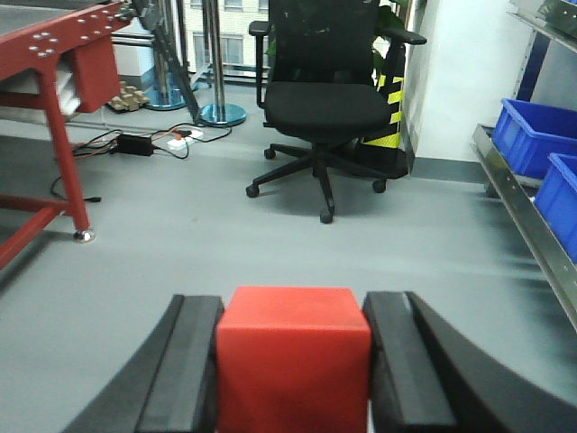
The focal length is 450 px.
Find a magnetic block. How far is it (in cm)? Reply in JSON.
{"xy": [293, 345], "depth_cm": 9.8}
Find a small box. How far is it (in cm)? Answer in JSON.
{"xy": [532, 131], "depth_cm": 147.6}
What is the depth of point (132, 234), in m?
1.733
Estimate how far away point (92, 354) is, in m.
1.255
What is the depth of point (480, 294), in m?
1.525
